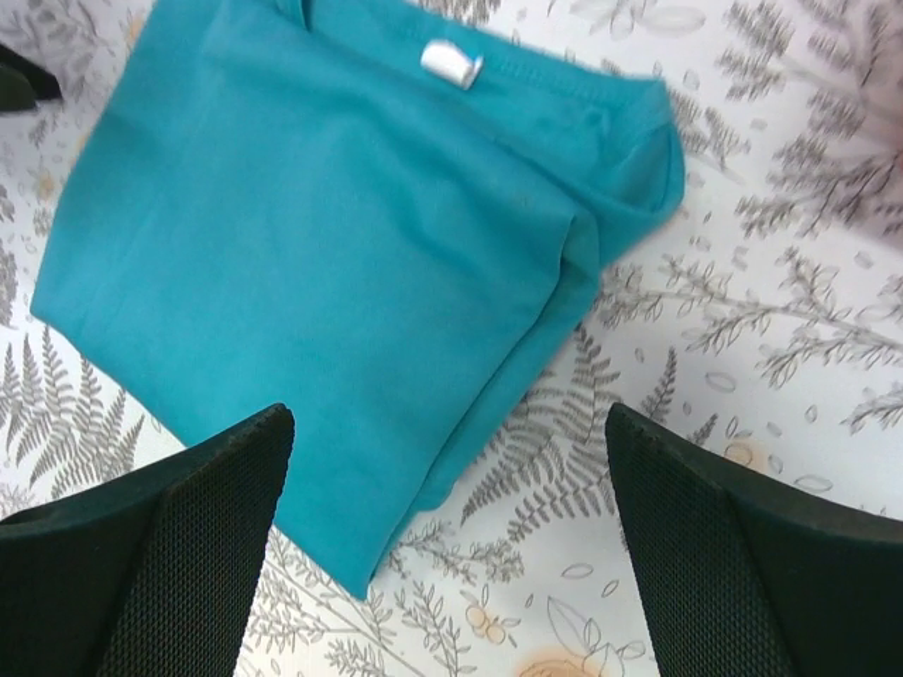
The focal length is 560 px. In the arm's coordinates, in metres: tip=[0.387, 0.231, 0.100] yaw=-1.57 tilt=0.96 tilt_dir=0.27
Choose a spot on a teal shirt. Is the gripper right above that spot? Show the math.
Teal shirt: at (336, 233)
Where the gripper would land: (510, 402)
Gap right in the picture ≈ -0.069 m
Gap up in the picture ≈ 0.067 m
Picture right, in the arm's axes = (cos(yaw), sin(yaw)) = (cos(-1.57), sin(-1.57)) = (0.001, -1.000)
Picture up, in the arm's axes = (-sin(yaw), cos(yaw)) = (1.000, 0.001)
Move = gap right * picture right + gap up * picture up = -0.069 * (0.001, -1.000) + 0.067 * (1.000, 0.001) = (0.067, 0.069) m
New position = tip + move = (0.387, 0.231) + (0.067, 0.069) = (0.454, 0.300) m
Length of the move = sqrt(0.067^2 + 0.069^2) = 0.096 m
Lined up (within 0.02 m)? 0.096 >= 0.02, so no
